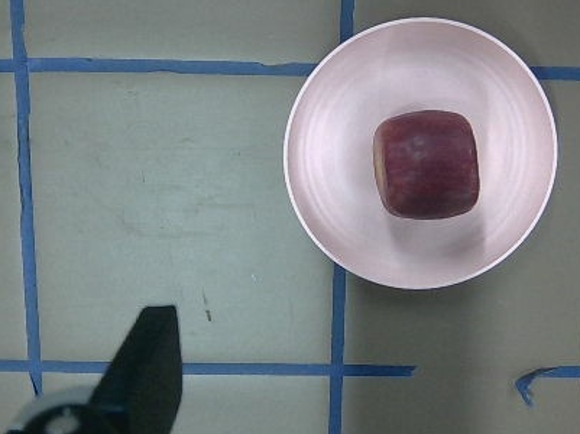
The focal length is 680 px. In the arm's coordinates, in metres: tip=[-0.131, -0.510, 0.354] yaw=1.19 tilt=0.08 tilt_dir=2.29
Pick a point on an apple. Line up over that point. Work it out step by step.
Apple: pixel (425, 158)
Going straight down, the gripper lands at: (342, 147)
Offset right in the image: about 0.051 m
Offset up in the image: about 0.001 m
Image right, in the arm's axes = (cos(yaw), sin(yaw)) = (cos(1.19), sin(1.19)) = (0.372, 0.928)
Image up, in the arm's axes = (-sin(yaw), cos(yaw)) = (-0.928, 0.372)
Move = offset right * image right + offset up * image up = 0.051 * (0.372, 0.928) + 0.001 * (-0.928, 0.372) = (0.018, 0.048) m
Target = tip + move = (-0.131, -0.510) + (0.018, 0.048) = (-0.113, -0.462) m
Distance to move = sqrt(0.018^2 + 0.048^2) = 0.051 m
Lined up already (within 0.02 m)? 0.051 >= 0.02, so no
